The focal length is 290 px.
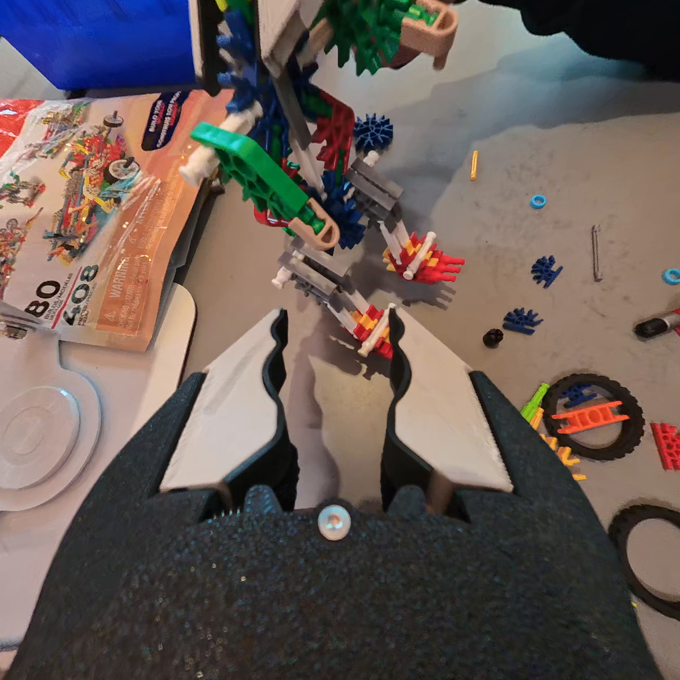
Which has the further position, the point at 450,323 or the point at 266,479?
the point at 450,323

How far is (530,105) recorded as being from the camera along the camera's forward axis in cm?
23.1

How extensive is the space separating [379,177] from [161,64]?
0.30 metres

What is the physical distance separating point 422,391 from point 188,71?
1.247ft

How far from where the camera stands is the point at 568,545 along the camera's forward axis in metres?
0.05

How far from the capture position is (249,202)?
0.23 meters

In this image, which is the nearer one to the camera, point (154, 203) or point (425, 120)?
point (154, 203)

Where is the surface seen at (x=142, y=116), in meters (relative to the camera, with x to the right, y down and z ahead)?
(-0.178, -0.201, 0.257)

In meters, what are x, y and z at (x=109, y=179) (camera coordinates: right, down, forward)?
(-0.200, -0.140, 0.248)

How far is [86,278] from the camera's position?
8.46 inches

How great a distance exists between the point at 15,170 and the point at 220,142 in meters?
0.34

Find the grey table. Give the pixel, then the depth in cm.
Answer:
(515, 121), 22.7 cm

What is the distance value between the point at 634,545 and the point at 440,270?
166 mm

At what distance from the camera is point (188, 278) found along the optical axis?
0.712 ft

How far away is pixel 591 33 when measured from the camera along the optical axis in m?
0.19

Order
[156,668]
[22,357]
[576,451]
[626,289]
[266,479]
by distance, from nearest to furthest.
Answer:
[156,668]
[266,479]
[576,451]
[626,289]
[22,357]

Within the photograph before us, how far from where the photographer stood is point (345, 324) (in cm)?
14.8

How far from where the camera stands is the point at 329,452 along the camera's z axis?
167 millimetres
